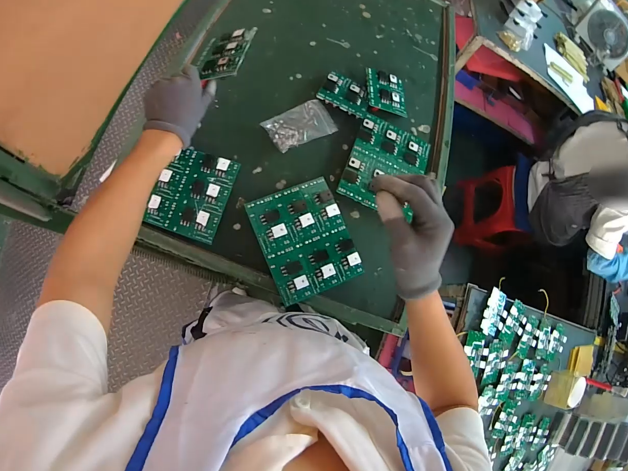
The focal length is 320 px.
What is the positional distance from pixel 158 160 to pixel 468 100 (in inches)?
58.36

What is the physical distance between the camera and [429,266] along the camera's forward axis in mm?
313

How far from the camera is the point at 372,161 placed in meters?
0.514

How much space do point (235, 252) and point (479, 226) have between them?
4.159 ft

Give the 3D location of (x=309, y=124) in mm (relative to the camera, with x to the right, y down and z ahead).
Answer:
(-3, -183, 506)

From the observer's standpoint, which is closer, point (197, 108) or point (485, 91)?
point (197, 108)

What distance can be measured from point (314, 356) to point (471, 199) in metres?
1.459

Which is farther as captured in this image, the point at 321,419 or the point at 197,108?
the point at 197,108

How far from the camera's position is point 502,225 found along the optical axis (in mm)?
1220

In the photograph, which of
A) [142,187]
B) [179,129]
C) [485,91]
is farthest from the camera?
[485,91]

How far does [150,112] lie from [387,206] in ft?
1.037

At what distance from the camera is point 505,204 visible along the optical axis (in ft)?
3.938

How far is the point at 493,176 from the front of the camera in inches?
51.96

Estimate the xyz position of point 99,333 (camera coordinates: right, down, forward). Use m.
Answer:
(-0.178, 0.086, 0.218)

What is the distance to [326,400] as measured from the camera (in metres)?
0.231

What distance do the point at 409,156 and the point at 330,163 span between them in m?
0.141

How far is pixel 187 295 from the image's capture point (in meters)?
0.425

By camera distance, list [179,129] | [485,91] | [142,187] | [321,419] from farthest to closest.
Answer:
1. [485,91]
2. [179,129]
3. [142,187]
4. [321,419]

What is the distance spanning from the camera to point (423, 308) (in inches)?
13.22

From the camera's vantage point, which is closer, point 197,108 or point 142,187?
point 142,187

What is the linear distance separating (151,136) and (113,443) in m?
0.339

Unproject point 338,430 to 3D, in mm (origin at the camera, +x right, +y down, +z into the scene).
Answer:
(23, 134, 192)

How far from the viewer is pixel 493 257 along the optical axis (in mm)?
1279
